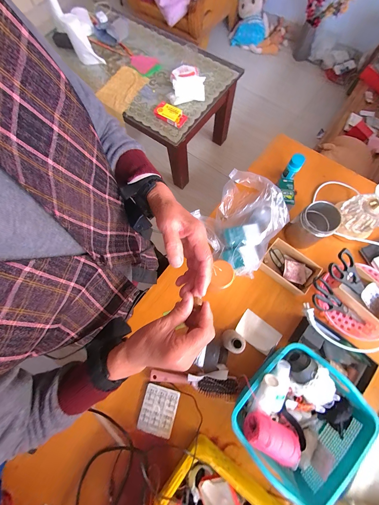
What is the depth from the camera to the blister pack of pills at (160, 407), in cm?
53.4
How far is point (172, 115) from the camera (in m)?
1.111
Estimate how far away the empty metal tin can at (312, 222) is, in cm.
58.3
